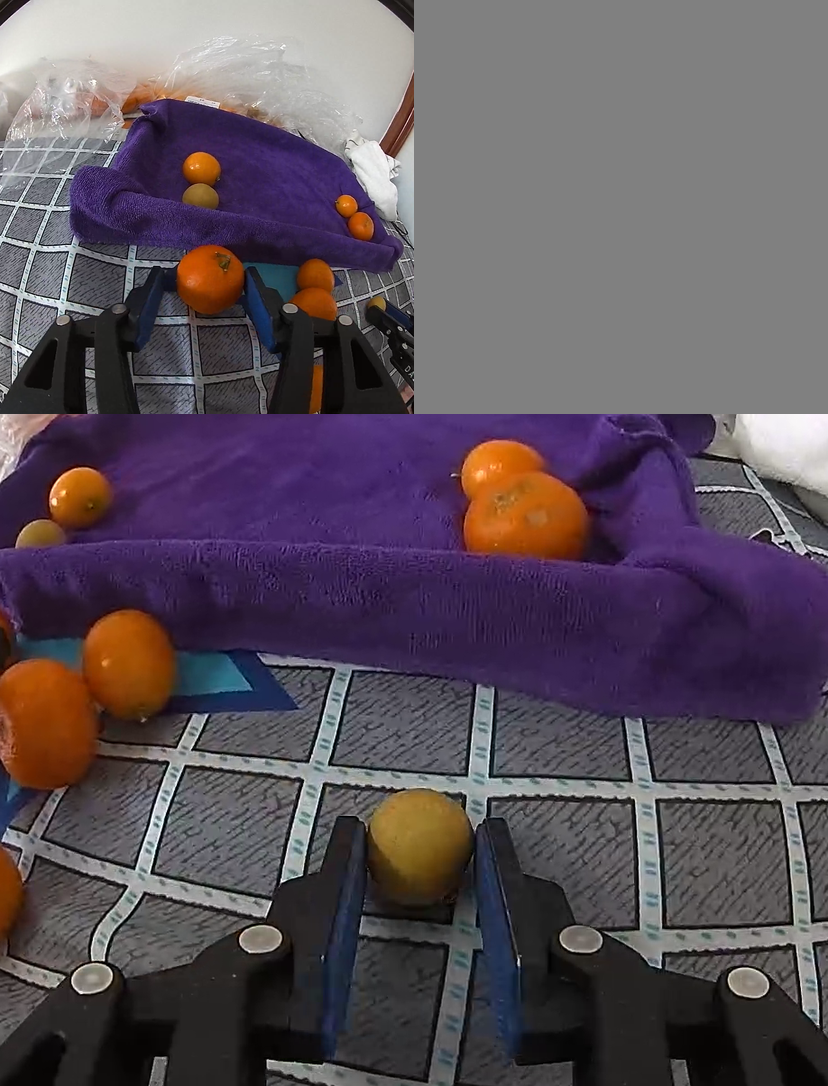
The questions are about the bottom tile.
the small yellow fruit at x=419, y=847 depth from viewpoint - 11.0 cm.
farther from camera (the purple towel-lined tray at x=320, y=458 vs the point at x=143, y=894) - The purple towel-lined tray at x=320, y=458.
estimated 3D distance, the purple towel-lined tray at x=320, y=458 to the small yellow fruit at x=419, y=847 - 21.1 cm.
